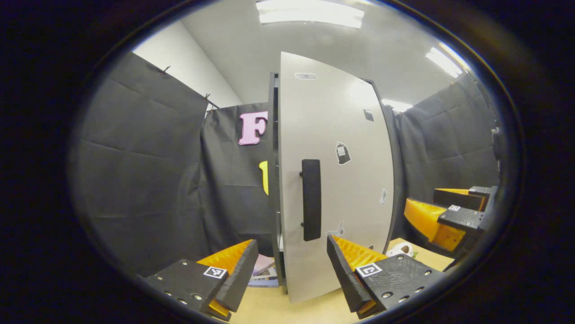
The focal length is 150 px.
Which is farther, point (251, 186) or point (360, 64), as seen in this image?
point (360, 64)

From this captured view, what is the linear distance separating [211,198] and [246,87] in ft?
8.681

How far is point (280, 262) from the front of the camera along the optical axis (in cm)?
39.7

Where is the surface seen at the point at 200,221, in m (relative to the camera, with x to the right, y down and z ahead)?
(-0.720, 0.538, 0.951)

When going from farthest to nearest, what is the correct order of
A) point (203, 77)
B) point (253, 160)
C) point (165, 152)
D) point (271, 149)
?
point (203, 77)
point (253, 160)
point (165, 152)
point (271, 149)

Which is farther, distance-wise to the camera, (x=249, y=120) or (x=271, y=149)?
(x=249, y=120)

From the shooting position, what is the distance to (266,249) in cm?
93.9

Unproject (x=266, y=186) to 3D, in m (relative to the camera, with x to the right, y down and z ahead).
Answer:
(-0.156, 0.189, 1.074)

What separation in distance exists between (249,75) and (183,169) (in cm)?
235.5

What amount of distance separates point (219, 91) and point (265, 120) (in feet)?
5.416

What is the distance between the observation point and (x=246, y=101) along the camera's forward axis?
10.006 ft

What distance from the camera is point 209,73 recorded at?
165.4 cm

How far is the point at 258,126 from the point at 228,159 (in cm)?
41.5

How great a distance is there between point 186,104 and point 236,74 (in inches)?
71.07

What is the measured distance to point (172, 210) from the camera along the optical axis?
70.6cm

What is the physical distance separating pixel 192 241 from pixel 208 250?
21.8cm

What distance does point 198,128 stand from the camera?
44.22 inches

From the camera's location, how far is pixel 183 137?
36.37 inches

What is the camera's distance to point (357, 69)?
5.912 feet

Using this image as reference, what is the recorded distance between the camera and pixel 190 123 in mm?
1007

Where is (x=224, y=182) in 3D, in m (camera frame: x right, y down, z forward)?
(-0.504, 0.171, 1.067)

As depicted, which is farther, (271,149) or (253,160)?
(253,160)

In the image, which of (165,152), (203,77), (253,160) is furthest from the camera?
(203,77)
